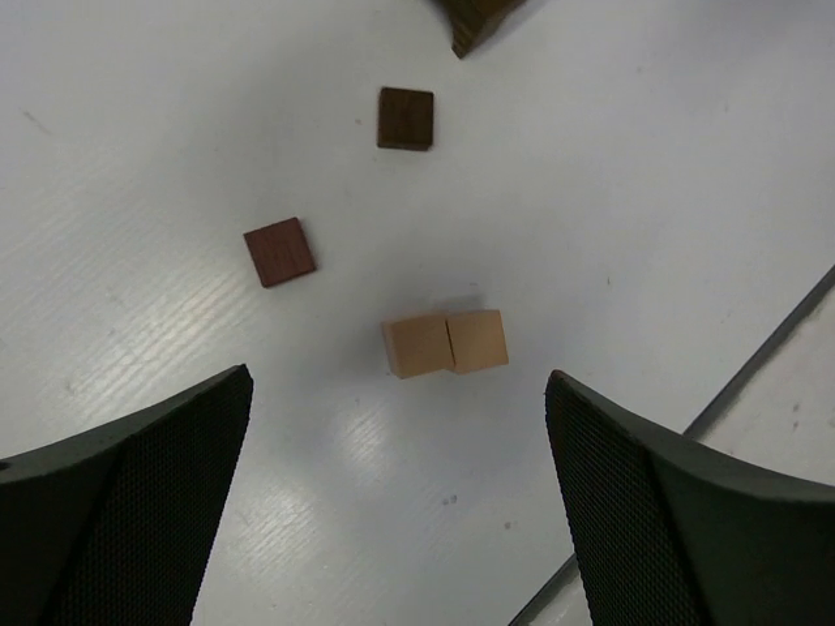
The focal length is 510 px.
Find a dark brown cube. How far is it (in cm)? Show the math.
Position in the image: (279, 248)
Endpoints: (270, 225), (290, 279)
Span in the image = √((290 − 270)² + (279 − 225)²) = 58 px
True span ≈ 2.9 cm
Distance from the camera = focal length × true span / span in the image = 510 × 2.9 / 58 = 25.5 cm
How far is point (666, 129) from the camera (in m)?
0.32
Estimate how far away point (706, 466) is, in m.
0.08
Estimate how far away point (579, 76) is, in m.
0.31
